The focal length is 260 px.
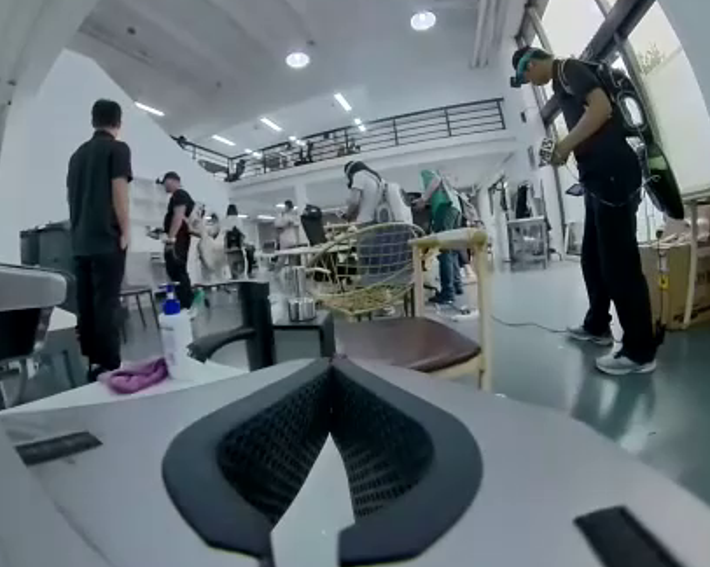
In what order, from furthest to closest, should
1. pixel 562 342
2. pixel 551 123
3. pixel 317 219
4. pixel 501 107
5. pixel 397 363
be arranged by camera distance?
pixel 501 107
pixel 551 123
pixel 317 219
pixel 562 342
pixel 397 363

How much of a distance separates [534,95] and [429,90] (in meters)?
2.26

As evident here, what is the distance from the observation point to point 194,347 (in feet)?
0.85

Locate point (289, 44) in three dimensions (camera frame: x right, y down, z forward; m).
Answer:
(-1.421, -5.197, 4.173)

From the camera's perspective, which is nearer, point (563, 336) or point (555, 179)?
point (563, 336)

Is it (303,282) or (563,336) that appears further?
(563,336)

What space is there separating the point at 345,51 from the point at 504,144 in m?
4.10

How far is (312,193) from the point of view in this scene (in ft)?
20.15

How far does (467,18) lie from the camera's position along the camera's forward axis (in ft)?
11.22

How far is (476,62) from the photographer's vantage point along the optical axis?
4199 mm

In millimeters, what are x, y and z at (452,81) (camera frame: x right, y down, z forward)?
(2268, -4334, 4560)

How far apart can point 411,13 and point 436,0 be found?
0.57m

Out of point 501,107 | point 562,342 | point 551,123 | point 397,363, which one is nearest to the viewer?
point 397,363

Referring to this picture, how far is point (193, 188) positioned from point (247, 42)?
3671 mm

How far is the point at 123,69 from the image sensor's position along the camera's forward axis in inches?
137.88

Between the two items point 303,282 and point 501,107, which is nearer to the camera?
point 303,282

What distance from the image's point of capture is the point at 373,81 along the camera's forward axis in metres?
4.84

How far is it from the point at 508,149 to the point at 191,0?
708.1 cm

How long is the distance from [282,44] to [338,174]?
333.0 centimetres

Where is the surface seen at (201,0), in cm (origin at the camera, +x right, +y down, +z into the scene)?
(-291.0, -517.0, 266.2)

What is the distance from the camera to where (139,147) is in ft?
9.36

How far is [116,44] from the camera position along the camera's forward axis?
277.8 cm

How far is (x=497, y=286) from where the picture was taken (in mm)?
3081
